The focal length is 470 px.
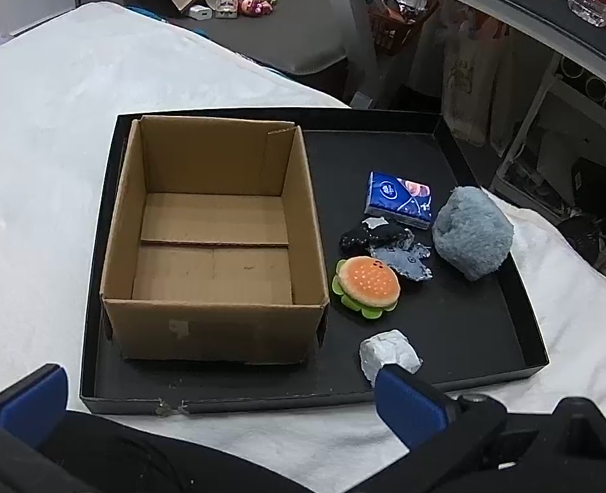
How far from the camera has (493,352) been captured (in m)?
0.415

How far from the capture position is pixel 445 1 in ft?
2.655

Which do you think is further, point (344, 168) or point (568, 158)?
point (568, 158)

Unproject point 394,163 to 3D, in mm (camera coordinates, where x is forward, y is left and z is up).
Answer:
(548, -110, 98)

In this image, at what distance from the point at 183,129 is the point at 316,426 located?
10.86 inches

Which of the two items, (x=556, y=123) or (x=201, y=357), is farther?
(x=556, y=123)

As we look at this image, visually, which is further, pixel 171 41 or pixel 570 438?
pixel 171 41

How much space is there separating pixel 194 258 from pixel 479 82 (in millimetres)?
633

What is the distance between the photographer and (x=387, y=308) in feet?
1.322

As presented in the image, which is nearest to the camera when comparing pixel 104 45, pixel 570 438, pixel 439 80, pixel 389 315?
pixel 570 438

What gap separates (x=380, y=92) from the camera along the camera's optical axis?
92.9 cm

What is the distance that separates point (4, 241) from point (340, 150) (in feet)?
1.270

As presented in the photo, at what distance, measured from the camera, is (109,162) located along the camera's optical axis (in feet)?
1.479

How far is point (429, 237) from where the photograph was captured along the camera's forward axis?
48.8 cm

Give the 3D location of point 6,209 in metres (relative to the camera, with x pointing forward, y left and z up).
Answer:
(0.424, 0.312, 0.042)

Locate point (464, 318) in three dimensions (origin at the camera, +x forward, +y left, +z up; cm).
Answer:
(43.2, -15.8, -6.7)

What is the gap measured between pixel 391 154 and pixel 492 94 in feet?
1.225

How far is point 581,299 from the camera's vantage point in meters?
0.464

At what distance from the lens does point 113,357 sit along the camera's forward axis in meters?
0.346

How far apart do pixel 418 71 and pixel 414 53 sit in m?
0.044

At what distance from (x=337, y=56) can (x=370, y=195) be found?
40.7cm

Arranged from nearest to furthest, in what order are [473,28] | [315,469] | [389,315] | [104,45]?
[315,469] → [389,315] → [104,45] → [473,28]

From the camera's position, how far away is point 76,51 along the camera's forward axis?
2.101 ft
